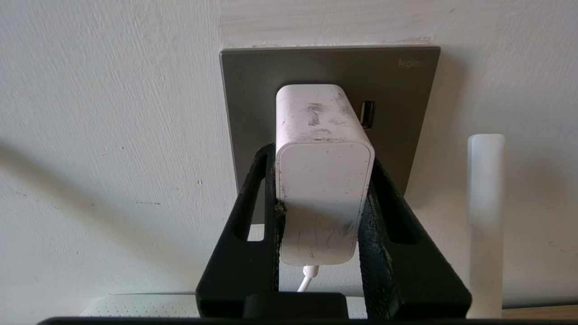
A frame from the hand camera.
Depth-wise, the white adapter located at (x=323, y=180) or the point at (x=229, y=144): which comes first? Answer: white adapter located at (x=323, y=180)
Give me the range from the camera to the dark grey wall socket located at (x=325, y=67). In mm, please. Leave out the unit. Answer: 116
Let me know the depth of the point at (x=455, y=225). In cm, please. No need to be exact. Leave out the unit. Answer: 18
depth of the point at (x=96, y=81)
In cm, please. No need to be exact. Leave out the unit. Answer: 12
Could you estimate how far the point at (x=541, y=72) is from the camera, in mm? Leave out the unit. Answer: 129
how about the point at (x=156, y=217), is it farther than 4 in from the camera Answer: Yes
